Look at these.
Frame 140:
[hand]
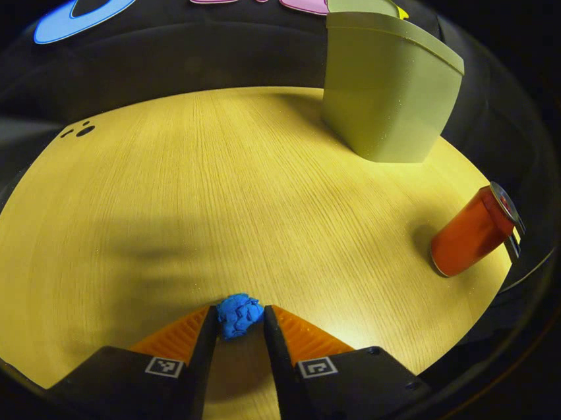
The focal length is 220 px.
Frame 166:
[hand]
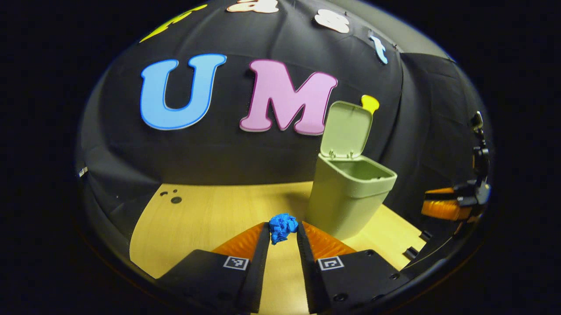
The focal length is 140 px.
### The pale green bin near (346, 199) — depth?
~10.9 inches

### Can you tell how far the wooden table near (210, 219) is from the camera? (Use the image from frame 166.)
~16.1 inches

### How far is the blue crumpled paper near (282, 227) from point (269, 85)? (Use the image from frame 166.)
~17.6 inches

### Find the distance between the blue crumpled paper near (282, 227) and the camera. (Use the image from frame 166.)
~4.9 inches

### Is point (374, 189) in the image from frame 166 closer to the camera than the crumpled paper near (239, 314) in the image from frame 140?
no

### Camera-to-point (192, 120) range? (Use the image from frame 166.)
~14.6 inches

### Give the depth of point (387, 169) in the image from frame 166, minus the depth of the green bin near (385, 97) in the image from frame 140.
5.0 inches

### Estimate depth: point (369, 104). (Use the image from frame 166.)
~21.7 inches

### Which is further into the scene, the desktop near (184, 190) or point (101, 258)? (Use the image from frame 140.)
the desktop near (184, 190)

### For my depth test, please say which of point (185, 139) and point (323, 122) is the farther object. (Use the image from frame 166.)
point (323, 122)

